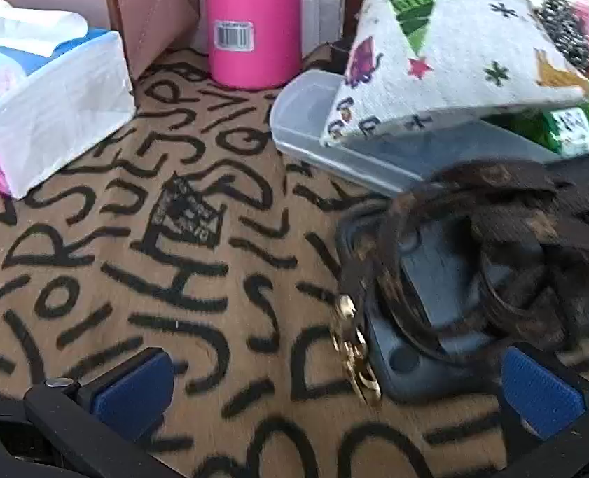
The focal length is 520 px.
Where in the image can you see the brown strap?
[500,255]

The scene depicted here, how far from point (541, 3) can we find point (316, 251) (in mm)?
166

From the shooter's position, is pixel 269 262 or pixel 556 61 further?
pixel 269 262

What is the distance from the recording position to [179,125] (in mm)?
291

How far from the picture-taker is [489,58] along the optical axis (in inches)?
6.94

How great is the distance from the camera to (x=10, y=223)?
23.7 centimetres

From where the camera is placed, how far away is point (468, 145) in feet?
0.709

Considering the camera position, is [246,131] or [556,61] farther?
[246,131]

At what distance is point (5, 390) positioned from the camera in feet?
0.581

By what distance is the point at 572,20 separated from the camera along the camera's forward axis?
9.21 inches

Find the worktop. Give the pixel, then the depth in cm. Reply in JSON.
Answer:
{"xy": [38, 281], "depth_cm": 21.4}

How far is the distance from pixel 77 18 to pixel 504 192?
223 mm

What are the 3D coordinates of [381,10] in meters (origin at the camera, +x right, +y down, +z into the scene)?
(0.036, -0.098, 0.208)

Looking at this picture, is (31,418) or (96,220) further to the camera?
(96,220)

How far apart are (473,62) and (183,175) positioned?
5.91 inches

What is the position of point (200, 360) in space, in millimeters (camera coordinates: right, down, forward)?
(-35, 45, 187)

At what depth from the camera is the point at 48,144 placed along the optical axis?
25.2 cm

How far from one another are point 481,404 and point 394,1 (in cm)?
16.6

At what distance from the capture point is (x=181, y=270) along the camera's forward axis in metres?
0.216

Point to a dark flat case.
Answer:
(430, 310)
